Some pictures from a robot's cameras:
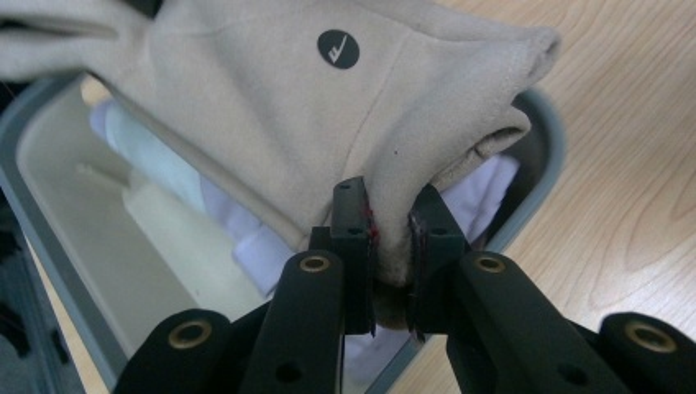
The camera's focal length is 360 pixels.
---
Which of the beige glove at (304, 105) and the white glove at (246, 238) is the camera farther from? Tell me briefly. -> The white glove, I'd say.
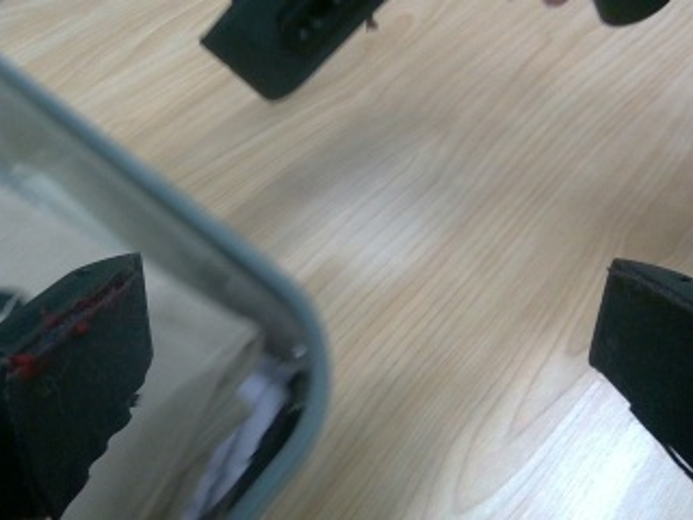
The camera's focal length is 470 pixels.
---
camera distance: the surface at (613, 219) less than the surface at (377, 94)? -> Yes
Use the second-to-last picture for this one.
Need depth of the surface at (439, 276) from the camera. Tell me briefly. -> 79 millimetres, roughly.
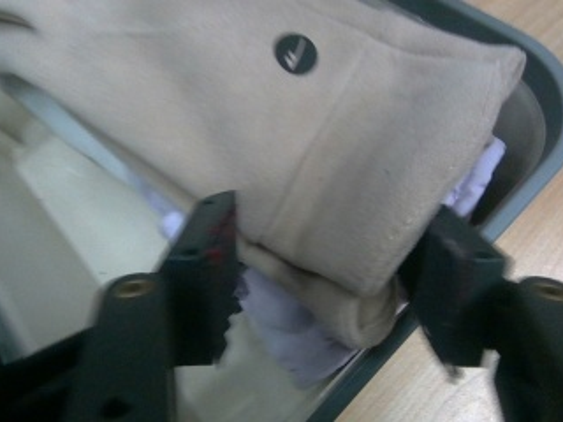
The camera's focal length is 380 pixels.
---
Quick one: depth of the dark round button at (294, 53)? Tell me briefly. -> Approximately 123 millimetres.
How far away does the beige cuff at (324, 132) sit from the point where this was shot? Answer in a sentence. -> It's about 118 millimetres away.
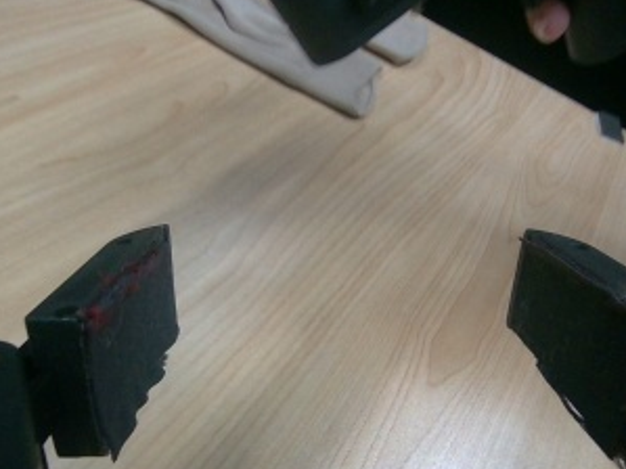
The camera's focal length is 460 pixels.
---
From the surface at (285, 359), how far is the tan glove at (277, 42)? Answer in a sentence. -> That's roughly 266 millimetres.
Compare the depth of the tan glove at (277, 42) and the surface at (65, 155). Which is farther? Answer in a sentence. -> The tan glove at (277, 42) is deeper.
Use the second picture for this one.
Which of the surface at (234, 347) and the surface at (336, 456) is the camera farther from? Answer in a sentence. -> The more distant is the surface at (336, 456).
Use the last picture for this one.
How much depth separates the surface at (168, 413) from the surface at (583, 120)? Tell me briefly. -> Approximately 250 millimetres.
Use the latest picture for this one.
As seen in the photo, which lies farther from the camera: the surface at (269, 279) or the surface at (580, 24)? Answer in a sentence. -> That would be the surface at (269, 279).
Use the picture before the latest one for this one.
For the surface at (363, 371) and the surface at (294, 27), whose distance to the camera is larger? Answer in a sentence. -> The more distant is the surface at (294, 27).
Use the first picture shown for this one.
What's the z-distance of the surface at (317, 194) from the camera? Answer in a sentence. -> I'd say 112 millimetres.
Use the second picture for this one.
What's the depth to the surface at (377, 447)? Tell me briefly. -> About 199 millimetres.
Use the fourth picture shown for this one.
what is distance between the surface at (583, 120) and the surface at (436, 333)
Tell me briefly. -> ~312 millimetres
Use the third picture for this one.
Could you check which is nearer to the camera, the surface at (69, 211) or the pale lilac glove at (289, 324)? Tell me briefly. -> The pale lilac glove at (289, 324).
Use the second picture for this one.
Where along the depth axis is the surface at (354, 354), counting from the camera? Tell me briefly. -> 220 millimetres, roughly.
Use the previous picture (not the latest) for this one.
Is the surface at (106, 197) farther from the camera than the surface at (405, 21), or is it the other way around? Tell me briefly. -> The surface at (106, 197), I'd say.
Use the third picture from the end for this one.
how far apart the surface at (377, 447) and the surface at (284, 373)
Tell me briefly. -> 80 millimetres
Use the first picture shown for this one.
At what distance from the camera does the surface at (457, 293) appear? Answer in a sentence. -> I'd say 73 millimetres.
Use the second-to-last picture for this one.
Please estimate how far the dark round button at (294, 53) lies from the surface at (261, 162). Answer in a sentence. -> That's roughly 37 millimetres.
